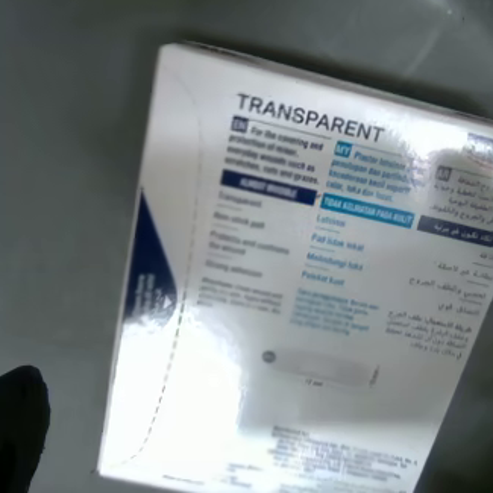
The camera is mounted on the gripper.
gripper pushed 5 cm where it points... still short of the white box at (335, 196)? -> No
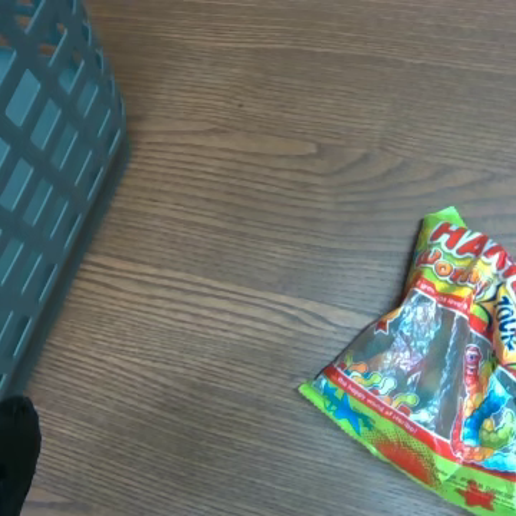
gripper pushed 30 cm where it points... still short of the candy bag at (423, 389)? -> No
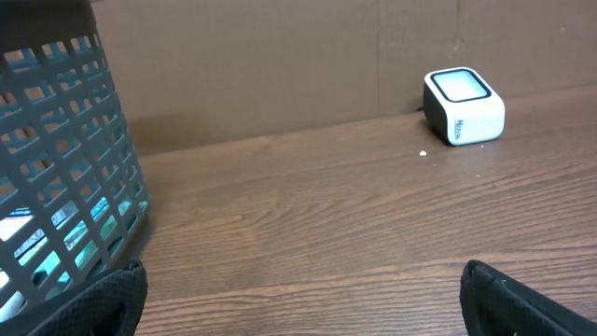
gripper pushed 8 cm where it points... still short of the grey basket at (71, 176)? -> Yes
